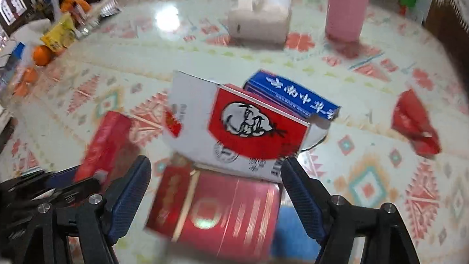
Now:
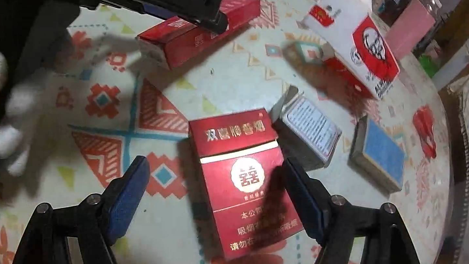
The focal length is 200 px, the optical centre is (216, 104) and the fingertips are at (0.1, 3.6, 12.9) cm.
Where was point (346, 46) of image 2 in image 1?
[207, 148]
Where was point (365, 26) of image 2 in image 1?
[222, 107]
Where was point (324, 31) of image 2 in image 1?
[177, 142]
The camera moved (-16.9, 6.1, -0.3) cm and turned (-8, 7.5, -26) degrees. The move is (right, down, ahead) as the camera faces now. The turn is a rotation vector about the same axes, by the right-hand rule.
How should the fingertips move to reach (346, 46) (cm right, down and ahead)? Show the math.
Match in image 1: (207, 148)
Lens distortion: too large to triangulate
Depth ~ 16.3 cm
Right of the camera ~ 13.1 cm
Down from the camera ~ -5.8 cm
From the fingertips = (right, down, depth) - fingertips = (13.1, -5.8, 16.3) - (0.1, 3.6, 12.9) = (13.0, -9.4, 3.4) cm
Between the fingers? no
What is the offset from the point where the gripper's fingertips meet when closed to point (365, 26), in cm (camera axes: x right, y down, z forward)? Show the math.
Match in image 1: (222, 107)
Lens distortion: too large to triangulate
Depth ~ 15.4 cm
Right of the camera ~ 15.8 cm
Down from the camera ~ -8.3 cm
From the fingertips = (right, down, depth) - fingertips = (15.8, -8.3, 15.4) - (0.1, 3.6, 12.9) = (15.7, -11.9, 2.5) cm
Between the fingers? no
